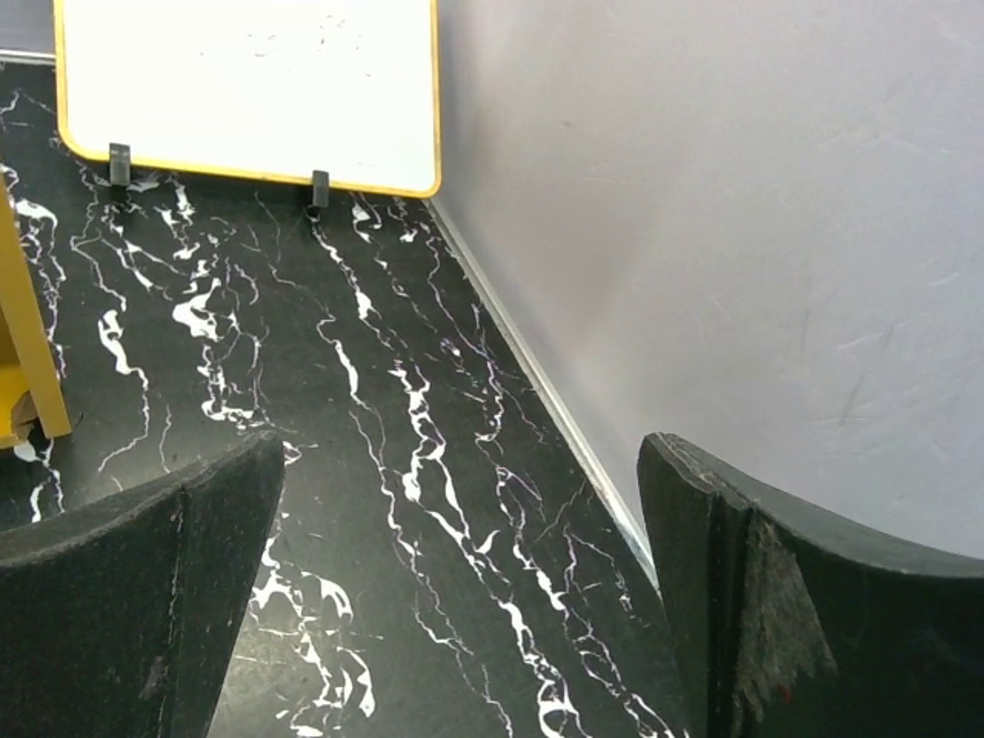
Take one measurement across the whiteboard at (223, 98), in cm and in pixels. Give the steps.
Actual span ≈ 30.1 cm
Endpoints: (59, 98), (438, 98)
Span in pixels = 438 - 59 = 379 px
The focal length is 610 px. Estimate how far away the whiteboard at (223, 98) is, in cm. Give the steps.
Distance from the camera = focal length · actual span / span in pixels = 610 · 30.1 / 379 = 48.4 cm
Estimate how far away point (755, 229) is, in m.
0.368
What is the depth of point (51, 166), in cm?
44.9
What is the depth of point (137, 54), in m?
0.449
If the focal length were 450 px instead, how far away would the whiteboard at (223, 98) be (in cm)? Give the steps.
Distance from the camera = focal length · actual span / span in pixels = 450 · 30.1 / 379 = 35.7 cm
